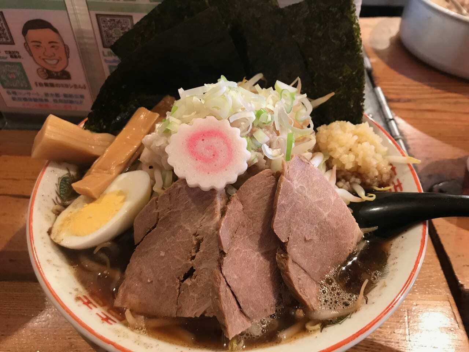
The sliced pork at (x=248, y=256) to the boiled egg half at (x=103, y=212), how far, in centimetres? Answer in JSON.

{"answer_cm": 8.4}

need width of the bean sprout at (x=340, y=311)
(in centimetres) Answer in JSON.

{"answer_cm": 0.3}

How wide do my fingers need to spread to hold the noodle at (x=162, y=322), in centimetres? Answer in JSON.

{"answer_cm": 0.4}

So how long's the boiled egg half at (x=103, y=212), in centimetres? Answer in JSON.

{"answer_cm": 5.9}

Please estimate how far the noodle at (x=162, y=322) lies from the chopped green onion at (x=289, y=146). (in centimetres) Answer in JSON.

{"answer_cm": 11.1}

